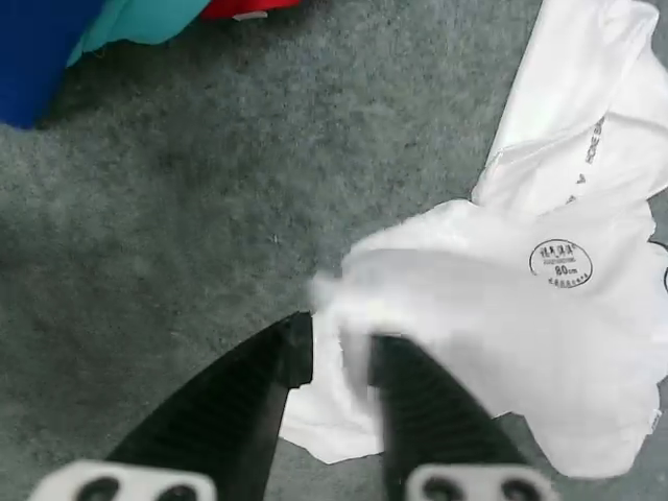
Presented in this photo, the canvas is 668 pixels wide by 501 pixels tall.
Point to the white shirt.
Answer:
(501,313)

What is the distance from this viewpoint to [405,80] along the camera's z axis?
0.23 meters

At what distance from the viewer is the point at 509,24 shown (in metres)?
0.23

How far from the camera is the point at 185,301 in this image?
23.4cm

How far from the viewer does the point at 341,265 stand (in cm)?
24.1

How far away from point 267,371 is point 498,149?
17.8 cm

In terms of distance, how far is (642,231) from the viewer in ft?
0.81

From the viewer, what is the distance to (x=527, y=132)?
0.24 metres

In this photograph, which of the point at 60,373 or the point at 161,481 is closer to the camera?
the point at 161,481

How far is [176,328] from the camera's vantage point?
236mm

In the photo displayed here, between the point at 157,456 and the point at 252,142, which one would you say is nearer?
the point at 157,456

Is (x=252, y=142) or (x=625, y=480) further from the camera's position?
(x=625, y=480)

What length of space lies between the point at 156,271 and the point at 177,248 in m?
0.02

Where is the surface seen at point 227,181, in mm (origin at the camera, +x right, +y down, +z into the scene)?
(-56, -34, 226)

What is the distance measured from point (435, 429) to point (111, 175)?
0.19 meters

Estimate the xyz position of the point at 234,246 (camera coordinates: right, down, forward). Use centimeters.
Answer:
(-5.4, -0.2, 23.2)

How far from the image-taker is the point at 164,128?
0.714 feet

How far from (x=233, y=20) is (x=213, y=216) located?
0.09m
